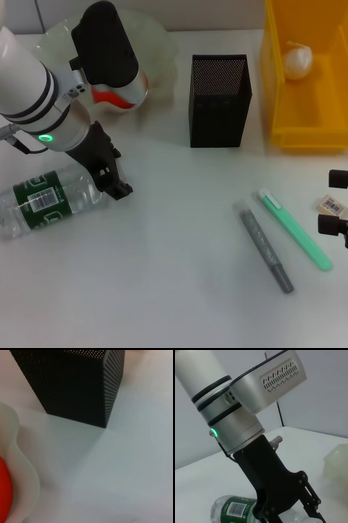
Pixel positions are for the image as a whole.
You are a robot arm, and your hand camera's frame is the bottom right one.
Tell me the distance from the viewpoint to point <242, 419>. [cm] Round it.
about 39 centimetres
Tell me the distance from the viewpoint to the bottle at pixel <245, 519>. [cm] Round it.
about 46 centimetres
Tell me the distance from the viewpoint to point <230, 353>. [cm] Round it.
about 92 centimetres
Tell me the distance from the viewpoint to point <269, 389>. [cm] Round it.
about 35 centimetres
Tell me the distance from the viewpoint to point <346, 355>. [cm] Round it.
about 71 centimetres
